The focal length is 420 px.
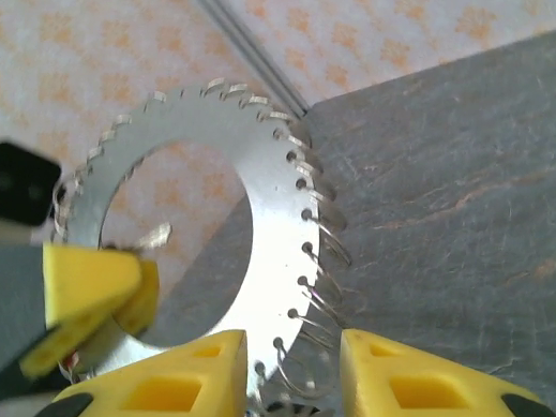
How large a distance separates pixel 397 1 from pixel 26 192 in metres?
0.561

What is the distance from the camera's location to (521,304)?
0.291 meters

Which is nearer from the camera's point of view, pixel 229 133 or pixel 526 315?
pixel 229 133

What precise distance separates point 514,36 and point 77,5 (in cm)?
67.0

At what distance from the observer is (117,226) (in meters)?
0.725

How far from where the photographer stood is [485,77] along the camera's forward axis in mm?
513

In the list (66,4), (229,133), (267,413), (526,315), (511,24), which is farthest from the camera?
(66,4)

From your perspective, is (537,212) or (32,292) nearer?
(32,292)

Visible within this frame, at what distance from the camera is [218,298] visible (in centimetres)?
58.3

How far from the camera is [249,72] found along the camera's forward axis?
86.6 centimetres

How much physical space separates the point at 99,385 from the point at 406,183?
0.447m

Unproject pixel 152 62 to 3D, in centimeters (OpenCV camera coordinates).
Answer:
(-22.7, -26.4, 75.5)

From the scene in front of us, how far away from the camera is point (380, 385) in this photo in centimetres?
6.7

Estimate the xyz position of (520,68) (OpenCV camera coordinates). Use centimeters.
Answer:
(28.9, -16.8, 47.9)

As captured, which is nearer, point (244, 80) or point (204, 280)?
point (204, 280)

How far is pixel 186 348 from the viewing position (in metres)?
0.081

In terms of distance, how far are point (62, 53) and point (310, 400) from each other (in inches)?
27.85

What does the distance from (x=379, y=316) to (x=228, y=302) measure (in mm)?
243

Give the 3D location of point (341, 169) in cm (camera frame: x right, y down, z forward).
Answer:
(9.1, -5.6, 59.9)

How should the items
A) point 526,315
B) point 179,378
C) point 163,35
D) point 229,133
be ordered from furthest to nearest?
1. point 163,35
2. point 526,315
3. point 229,133
4. point 179,378

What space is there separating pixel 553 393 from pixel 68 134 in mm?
702

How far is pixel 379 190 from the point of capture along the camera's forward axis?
0.503m

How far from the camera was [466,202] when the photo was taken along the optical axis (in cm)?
39.3
